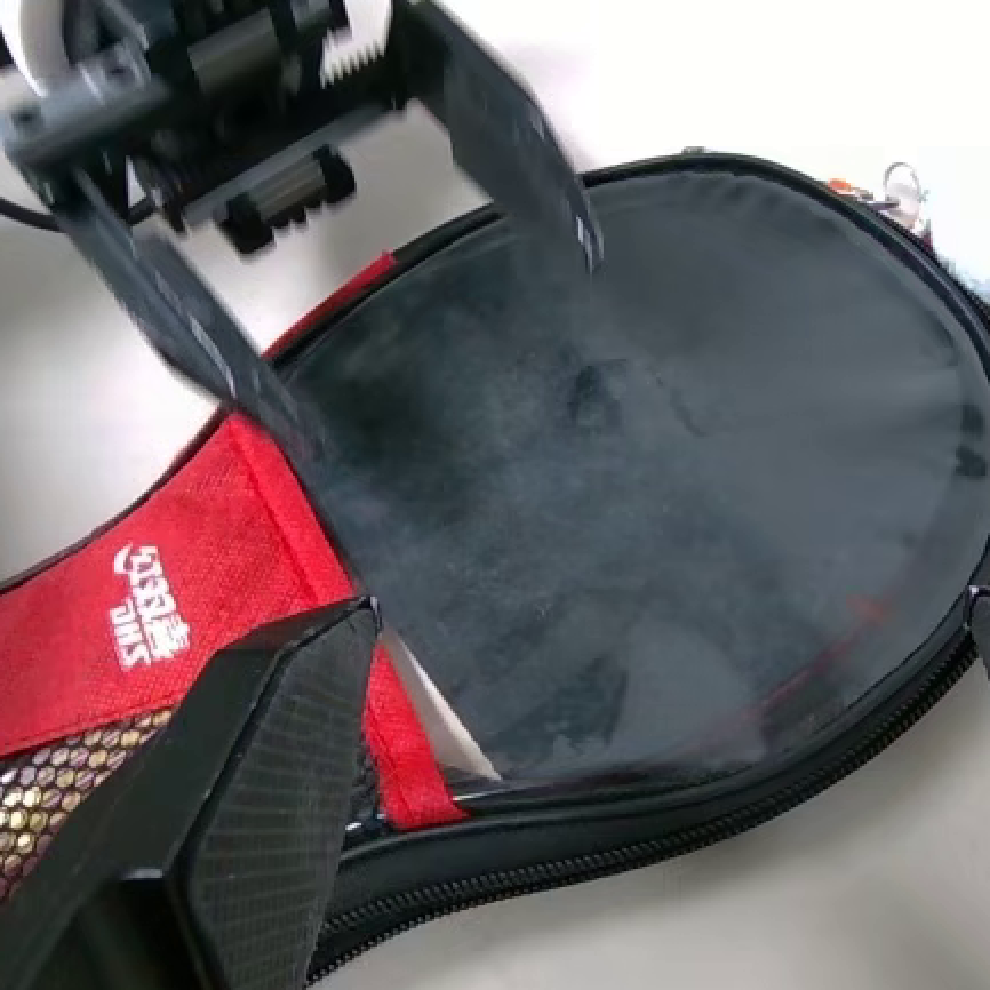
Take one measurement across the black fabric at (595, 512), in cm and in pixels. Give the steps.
Physical span ~ 14.4 cm
Opposite edges: (408, 640), (928, 287)
Span in the image = sqrt((928 - 408)**2 + (640 - 287)**2) = 628 px
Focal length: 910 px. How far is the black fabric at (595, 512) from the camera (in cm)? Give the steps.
Distance from the camera = focal length * physical span / span in the image = 910 * 14.4 / 628 = 20.9 cm
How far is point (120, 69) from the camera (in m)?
0.17
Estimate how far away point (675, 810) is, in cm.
15.4
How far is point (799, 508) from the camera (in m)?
0.19
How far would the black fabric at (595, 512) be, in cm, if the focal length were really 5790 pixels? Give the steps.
Distance from the camera = focal length * physical span / span in the image = 5790 * 14.4 / 628 = 132.8 cm
